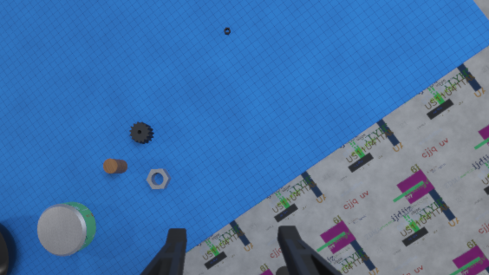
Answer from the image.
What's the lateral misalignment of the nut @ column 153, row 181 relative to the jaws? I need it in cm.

left 10.7 cm

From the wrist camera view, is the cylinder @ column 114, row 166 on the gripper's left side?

yes

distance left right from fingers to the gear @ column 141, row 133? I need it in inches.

left 4.8 in

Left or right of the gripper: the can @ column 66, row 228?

left

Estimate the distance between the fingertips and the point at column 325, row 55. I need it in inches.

14.5 in

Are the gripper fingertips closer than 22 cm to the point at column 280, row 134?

no

